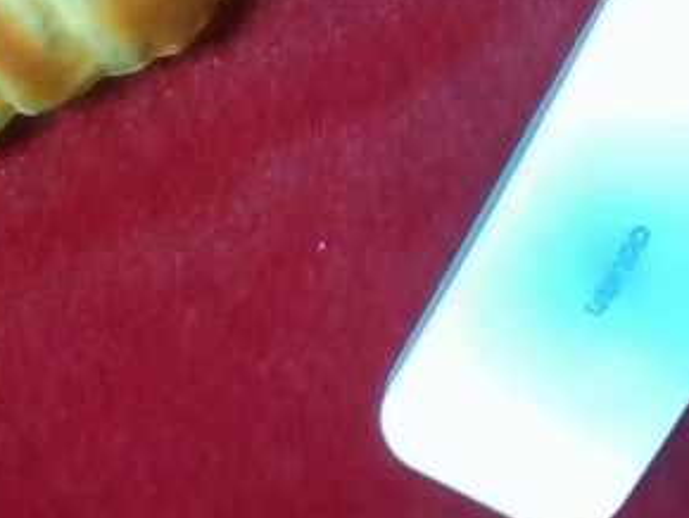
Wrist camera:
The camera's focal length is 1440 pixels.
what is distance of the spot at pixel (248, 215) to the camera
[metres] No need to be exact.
0.35 metres
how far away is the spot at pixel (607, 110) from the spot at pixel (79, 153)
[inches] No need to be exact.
5 inches
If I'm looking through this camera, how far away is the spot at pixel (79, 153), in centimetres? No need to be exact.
34 centimetres
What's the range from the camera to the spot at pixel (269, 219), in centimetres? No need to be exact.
35 centimetres
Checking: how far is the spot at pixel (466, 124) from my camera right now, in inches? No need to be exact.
14 inches
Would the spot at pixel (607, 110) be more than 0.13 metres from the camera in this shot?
yes
